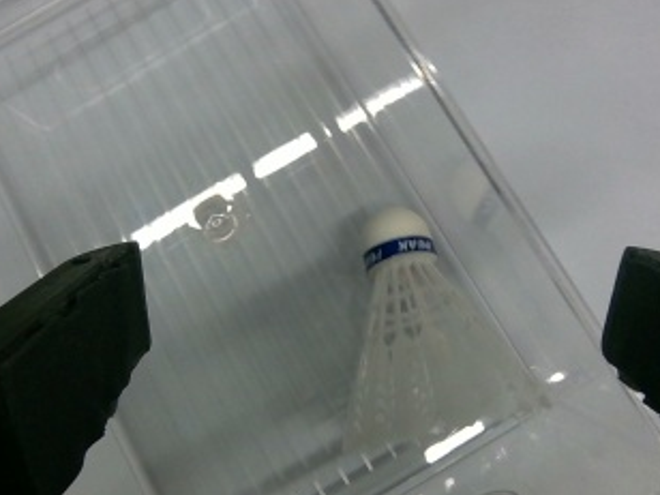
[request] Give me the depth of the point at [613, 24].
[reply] approximately 19.0 cm
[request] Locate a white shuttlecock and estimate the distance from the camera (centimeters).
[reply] [408, 331], 18.1 cm
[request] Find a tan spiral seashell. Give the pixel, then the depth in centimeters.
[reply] can't see any tan spiral seashell
